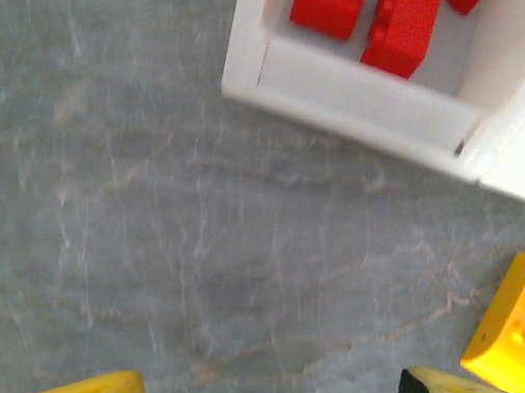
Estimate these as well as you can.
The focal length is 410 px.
If you cut out the yellow lego at 521,346 and the small red lego at 401,32 and pasted them in a row keeping their left-to-right order, which would be leftmost, the yellow lego at 521,346 or the small red lego at 401,32?
(A) the yellow lego (B) the small red lego
Answer:
(B)
If a robot sorting these two by position mixed up its rule and ordered them right-to-left instead of left-to-right, which comes first, the small red lego at 401,32 or the yellow lego at 521,346?
(A) the small red lego (B) the yellow lego
Answer:
(B)
